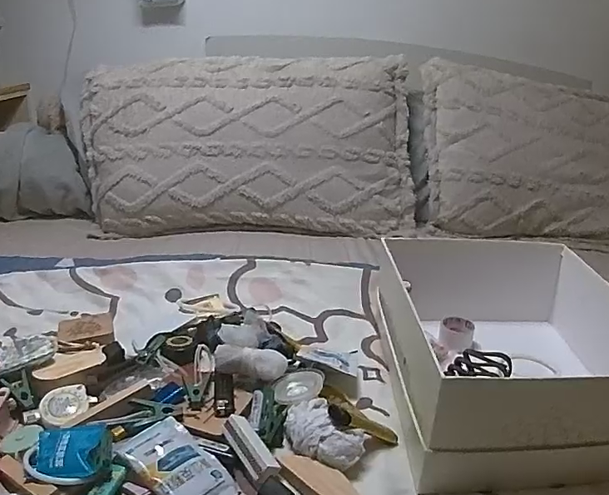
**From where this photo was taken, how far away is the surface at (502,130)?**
About 103 cm.

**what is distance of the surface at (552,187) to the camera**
About 103 cm.

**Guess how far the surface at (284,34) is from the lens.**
About 138 cm.

